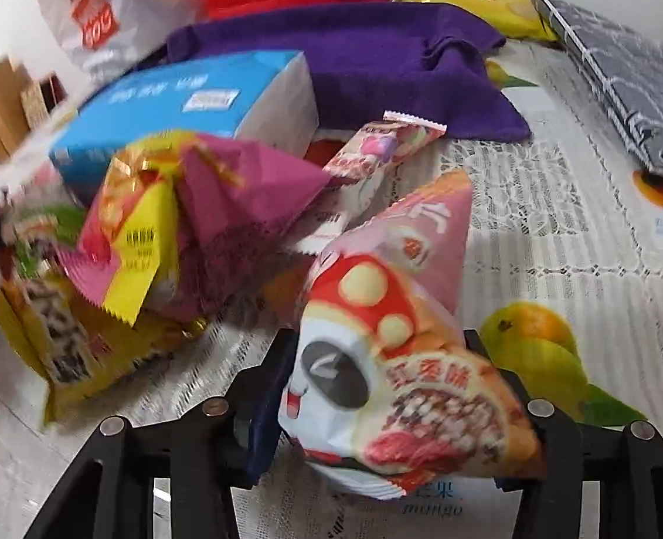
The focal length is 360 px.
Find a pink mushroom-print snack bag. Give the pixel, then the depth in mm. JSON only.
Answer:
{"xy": [398, 352], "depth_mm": 68}

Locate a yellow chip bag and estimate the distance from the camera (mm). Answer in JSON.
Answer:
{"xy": [480, 6], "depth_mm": 285}

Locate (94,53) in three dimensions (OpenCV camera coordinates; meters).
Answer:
(-0.366, -0.304, 0.377)

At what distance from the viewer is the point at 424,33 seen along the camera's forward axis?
289 millimetres

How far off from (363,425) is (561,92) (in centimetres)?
28.3

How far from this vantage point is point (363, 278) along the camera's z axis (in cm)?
7.4

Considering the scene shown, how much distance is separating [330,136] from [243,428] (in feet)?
0.59

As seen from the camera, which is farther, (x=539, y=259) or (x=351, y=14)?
(x=351, y=14)

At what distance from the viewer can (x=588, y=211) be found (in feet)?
0.48

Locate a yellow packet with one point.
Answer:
(70, 346)

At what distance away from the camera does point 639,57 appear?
22.9 centimetres

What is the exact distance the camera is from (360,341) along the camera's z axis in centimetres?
6.8

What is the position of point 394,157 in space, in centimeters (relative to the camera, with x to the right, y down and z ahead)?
(3.1, -5.6, 17.3)

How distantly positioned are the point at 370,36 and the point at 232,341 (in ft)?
1.06

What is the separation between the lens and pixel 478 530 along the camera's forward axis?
80 millimetres

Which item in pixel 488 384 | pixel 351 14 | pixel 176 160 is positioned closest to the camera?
pixel 488 384

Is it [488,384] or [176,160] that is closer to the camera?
[488,384]

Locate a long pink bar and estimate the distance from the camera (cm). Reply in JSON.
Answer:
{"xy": [381, 146], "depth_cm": 15.8}

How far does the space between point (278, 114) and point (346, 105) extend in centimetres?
5.9

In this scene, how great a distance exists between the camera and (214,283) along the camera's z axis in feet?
0.40

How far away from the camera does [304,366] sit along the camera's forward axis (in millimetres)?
72

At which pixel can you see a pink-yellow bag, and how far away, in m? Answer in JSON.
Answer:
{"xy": [205, 211], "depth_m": 0.098}
